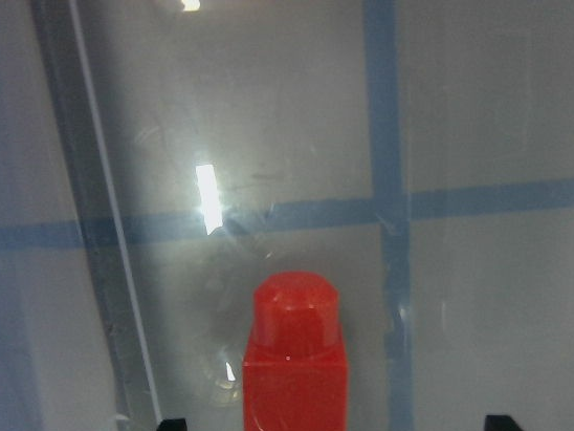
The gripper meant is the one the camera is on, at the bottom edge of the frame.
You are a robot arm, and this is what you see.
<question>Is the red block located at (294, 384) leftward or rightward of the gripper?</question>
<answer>left</answer>
